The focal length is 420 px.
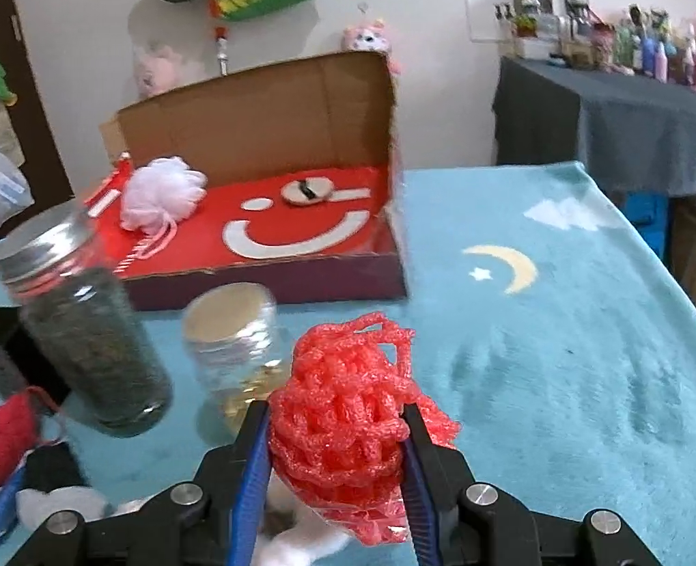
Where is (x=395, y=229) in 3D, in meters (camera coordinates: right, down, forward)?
(0.028, -0.032, 0.246)

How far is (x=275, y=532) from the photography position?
0.150 meters

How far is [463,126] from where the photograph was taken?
1.344m

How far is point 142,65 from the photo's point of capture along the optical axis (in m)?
1.270

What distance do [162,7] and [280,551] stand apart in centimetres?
163.5

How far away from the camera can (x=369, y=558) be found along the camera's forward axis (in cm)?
14.4

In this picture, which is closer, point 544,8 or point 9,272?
point 9,272

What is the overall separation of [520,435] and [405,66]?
1329 millimetres

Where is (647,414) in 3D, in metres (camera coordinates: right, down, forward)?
(0.157, 0.065, 0.170)

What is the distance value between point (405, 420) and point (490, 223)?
0.953ft

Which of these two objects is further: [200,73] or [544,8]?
[200,73]

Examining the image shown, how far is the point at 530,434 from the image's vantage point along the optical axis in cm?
18.0

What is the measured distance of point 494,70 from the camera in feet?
3.975

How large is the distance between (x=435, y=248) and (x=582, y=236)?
12.9 cm

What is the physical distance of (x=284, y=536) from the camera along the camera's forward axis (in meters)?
0.140

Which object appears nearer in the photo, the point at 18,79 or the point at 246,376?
the point at 246,376

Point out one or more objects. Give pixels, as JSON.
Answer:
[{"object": "dark-filled glass jar", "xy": [89, 335]}, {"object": "red foam net", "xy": [344, 411]}, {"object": "cloth-covered side table", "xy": [675, 136]}]

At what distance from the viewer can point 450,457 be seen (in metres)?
0.087
